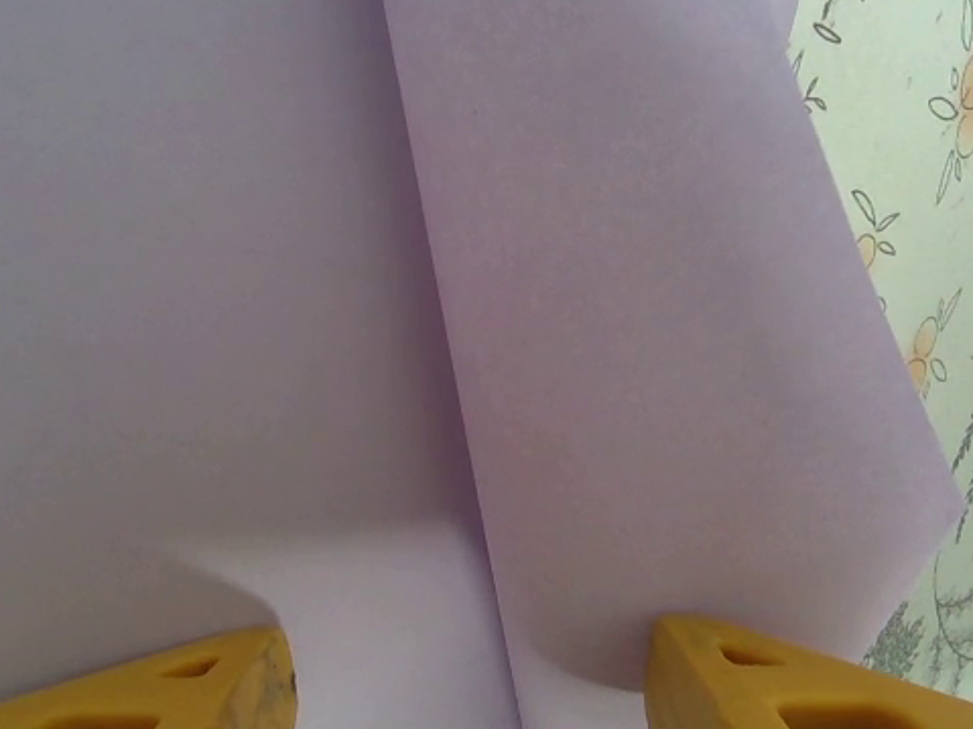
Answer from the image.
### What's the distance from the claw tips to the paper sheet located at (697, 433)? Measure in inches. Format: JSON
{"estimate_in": 1.5}

